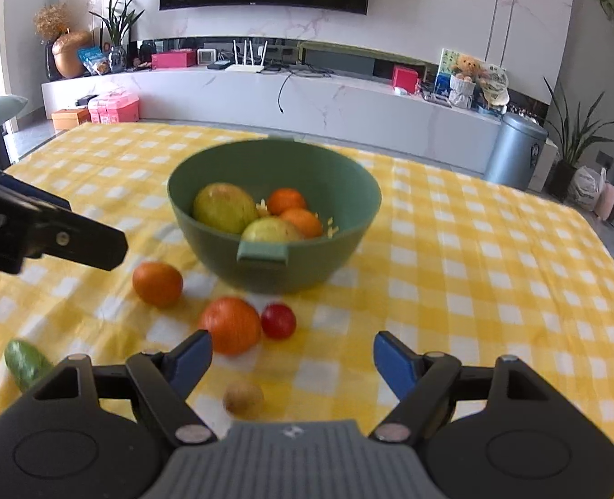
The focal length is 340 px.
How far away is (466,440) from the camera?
0.050m

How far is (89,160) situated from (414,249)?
53.1 cm

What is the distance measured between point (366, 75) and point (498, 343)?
6.072ft

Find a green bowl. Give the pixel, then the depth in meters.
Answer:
[344,177], 0.362 meters

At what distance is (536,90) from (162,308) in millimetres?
2168

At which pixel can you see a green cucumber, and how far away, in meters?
(25, 364), 0.167 meters

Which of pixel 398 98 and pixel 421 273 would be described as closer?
pixel 421 273

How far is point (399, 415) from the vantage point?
0.063 metres

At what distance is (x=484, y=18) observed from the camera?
52.83 inches

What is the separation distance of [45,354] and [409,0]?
199.1cm

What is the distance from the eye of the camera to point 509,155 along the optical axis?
4.466ft

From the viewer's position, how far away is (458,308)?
0.310 meters

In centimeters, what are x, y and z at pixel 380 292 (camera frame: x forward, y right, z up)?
(31.7, 7.0, -4.1)

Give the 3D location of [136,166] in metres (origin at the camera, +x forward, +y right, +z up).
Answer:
(0.471, -0.264, 0.131)

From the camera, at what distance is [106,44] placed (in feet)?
5.585

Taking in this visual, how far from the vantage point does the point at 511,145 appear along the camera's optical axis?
52.48 inches

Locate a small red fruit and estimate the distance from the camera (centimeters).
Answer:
(278, 321), 25.4 centimeters

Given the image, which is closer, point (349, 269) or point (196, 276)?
point (196, 276)

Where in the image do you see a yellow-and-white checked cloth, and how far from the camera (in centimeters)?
[479,245], 39.9 centimeters

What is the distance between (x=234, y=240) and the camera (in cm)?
22.8

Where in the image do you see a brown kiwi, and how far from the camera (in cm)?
(243,399), 19.9 cm

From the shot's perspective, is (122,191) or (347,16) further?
(347,16)
